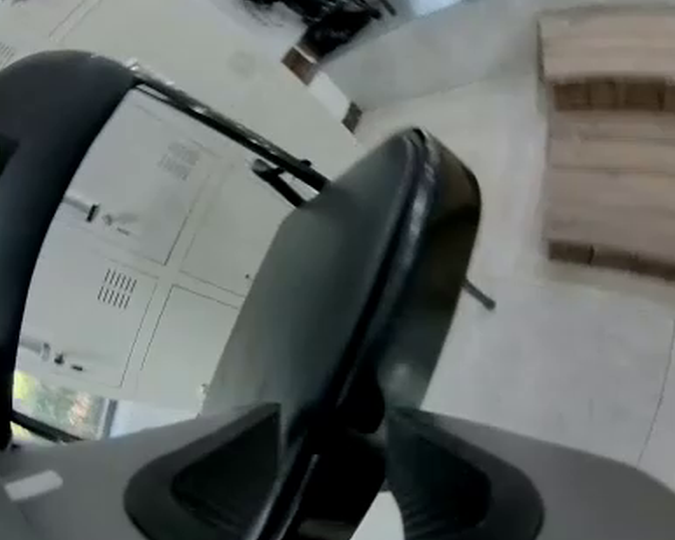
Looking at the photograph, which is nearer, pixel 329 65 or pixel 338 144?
pixel 338 144

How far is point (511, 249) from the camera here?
1.810ft

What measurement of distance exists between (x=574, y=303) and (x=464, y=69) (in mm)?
888

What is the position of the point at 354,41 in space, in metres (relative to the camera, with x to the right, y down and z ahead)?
(0.073, -1.004, 0.947)

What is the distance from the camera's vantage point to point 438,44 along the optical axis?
2.408 feet

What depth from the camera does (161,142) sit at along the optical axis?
1.446 ft

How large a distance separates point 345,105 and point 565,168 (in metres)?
1.057

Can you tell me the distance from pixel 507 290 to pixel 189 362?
740 millimetres

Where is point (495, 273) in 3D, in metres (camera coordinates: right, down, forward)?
(0.366, 0.007, 0.558)

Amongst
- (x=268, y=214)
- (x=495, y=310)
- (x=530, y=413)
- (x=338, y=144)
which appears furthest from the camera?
(x=338, y=144)

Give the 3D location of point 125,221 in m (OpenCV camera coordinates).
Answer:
(-0.405, -0.096, 0.420)

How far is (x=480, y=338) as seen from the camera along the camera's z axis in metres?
0.529

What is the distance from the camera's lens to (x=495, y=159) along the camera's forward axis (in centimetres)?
65.9

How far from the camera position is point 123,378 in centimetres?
44.0

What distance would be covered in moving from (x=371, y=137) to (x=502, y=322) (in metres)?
0.951

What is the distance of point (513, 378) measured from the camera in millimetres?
449

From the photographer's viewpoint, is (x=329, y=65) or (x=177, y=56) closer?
(x=177, y=56)

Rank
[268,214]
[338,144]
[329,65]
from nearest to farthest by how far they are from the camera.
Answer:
[268,214] → [338,144] → [329,65]

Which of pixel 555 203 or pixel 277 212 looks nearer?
pixel 555 203

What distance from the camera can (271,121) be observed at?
0.594 m

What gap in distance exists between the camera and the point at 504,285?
53.4cm

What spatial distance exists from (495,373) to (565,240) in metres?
0.297

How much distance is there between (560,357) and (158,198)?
84.5 centimetres
